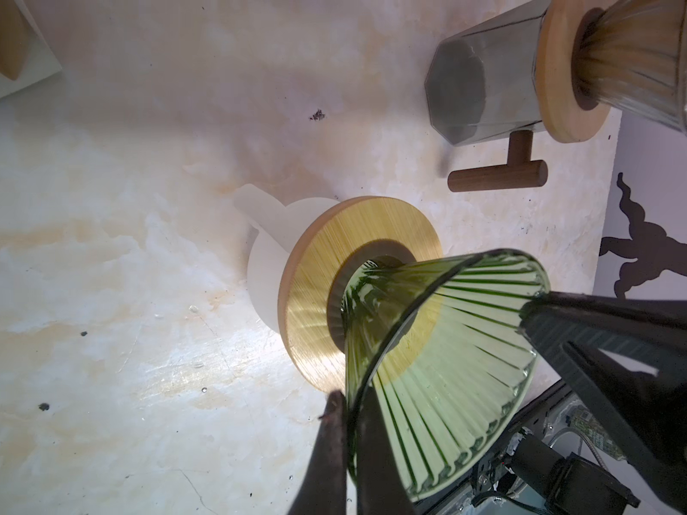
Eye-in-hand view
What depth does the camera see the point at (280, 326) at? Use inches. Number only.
5.2
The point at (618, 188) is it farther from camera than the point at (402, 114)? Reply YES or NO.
YES
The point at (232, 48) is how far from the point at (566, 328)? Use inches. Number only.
8.9
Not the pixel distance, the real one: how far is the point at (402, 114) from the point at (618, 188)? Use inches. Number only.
22.2
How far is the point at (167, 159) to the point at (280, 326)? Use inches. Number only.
4.8
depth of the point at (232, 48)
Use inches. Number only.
7.0
